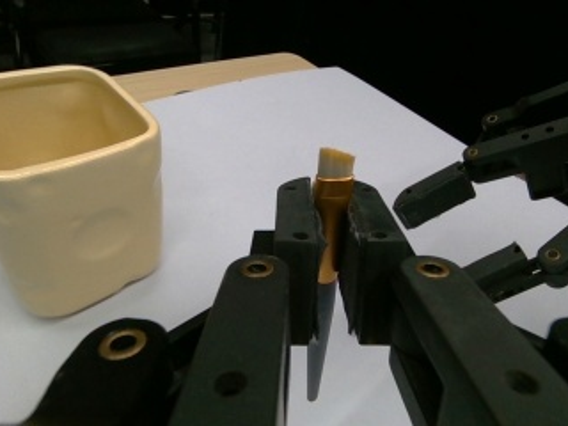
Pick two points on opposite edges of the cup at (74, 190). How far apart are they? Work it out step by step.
Real size ≈ 12.9 cm
Endpoints: (17, 72), (121, 288)
Size in pixels = √((121 - 17)² + (288 - 72)²) = 240 px
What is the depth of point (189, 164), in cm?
34.7
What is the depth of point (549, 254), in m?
0.150
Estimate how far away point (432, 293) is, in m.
0.067
